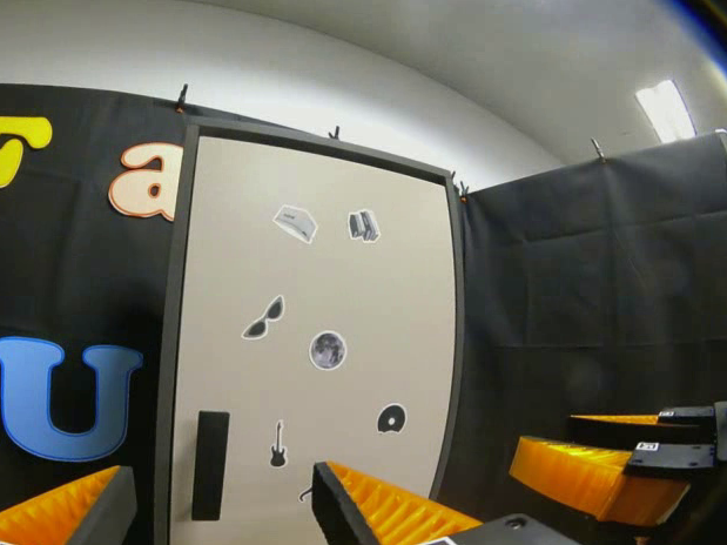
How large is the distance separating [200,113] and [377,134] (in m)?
0.609

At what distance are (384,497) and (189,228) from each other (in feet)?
1.057

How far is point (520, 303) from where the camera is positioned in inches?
37.91

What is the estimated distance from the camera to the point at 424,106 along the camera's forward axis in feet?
4.764

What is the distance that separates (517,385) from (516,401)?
0.150 feet

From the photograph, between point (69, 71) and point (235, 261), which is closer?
point (235, 261)

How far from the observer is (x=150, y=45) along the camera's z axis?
0.791m

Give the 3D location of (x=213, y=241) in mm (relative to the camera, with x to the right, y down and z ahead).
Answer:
(-147, -36, 348)

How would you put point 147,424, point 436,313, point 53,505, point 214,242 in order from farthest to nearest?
1. point 147,424
2. point 436,313
3. point 214,242
4. point 53,505

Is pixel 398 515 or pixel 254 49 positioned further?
pixel 254 49

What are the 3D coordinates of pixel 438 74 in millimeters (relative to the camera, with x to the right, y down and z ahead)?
(462, -1051, 1581)

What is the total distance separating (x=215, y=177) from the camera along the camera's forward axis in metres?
0.366

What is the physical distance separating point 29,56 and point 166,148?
55.1 centimetres

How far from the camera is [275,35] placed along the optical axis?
1.120 meters

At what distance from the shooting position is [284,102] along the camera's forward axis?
1.027m

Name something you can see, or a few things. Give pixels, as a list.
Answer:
- cabinet (310, 381)

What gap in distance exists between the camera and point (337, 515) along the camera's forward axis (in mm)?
112

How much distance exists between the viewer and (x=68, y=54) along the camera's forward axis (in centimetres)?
61.9
